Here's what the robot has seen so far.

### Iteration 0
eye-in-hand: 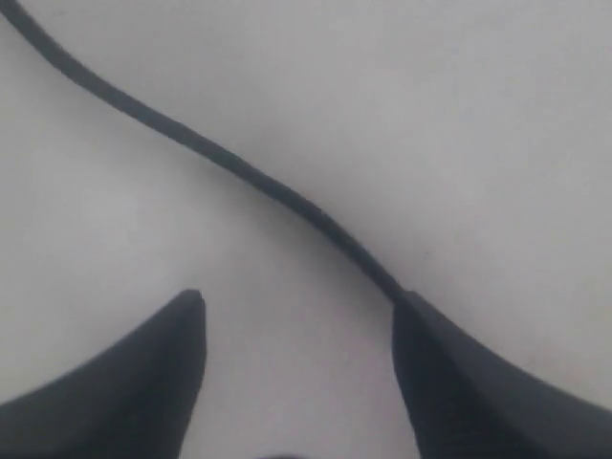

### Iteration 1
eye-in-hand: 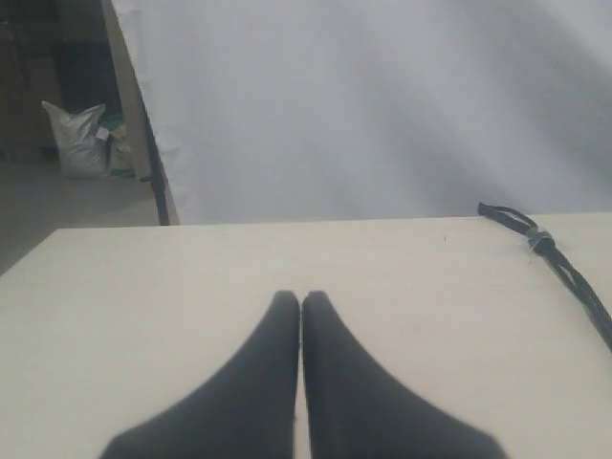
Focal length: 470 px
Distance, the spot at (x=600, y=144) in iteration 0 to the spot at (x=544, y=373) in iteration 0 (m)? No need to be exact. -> 0.10 m or so.
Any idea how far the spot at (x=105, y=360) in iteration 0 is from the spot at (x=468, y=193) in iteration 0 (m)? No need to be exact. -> Around 0.15 m, point to point.
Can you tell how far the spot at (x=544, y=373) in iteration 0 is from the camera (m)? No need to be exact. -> Close to 0.19 m.
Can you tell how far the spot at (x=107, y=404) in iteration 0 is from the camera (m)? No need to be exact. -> Its depth is about 0.07 m.
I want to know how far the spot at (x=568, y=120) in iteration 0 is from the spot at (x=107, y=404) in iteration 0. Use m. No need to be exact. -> Roughly 0.20 m.
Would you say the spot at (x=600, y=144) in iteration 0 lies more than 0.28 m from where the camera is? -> no
